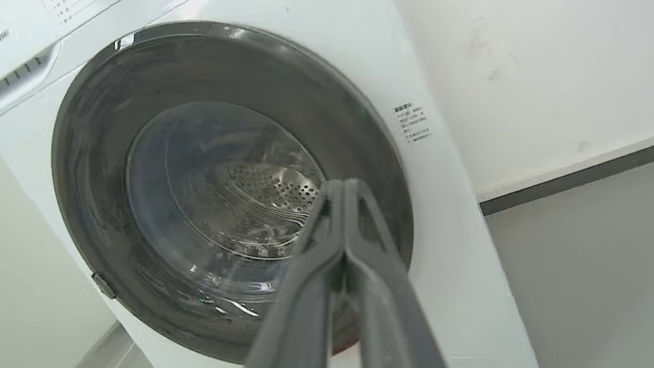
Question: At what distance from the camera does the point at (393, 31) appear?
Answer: I'd estimate 41.0 cm.

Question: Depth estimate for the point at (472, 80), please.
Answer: About 98.0 cm from the camera.

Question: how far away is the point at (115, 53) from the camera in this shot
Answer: Depth: 43.4 cm.

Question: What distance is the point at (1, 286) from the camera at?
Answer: It's 116.1 cm away.

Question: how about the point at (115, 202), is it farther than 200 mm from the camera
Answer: yep

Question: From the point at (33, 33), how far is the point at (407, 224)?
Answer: Around 51.8 cm.

